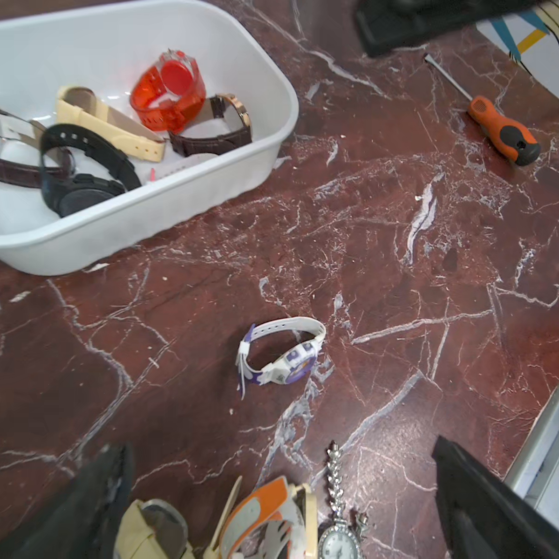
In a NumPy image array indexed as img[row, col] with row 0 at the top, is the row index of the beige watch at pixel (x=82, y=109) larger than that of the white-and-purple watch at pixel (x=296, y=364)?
no
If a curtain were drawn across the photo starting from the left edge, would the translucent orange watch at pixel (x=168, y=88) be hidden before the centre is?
yes
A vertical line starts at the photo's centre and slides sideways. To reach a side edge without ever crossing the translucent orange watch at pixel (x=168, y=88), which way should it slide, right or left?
right
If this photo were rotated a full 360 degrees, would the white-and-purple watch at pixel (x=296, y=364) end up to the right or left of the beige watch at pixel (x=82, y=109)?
right
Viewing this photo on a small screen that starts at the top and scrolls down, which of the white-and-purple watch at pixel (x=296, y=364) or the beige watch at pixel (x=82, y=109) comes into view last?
the white-and-purple watch
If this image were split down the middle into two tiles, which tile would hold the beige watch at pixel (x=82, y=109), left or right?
left
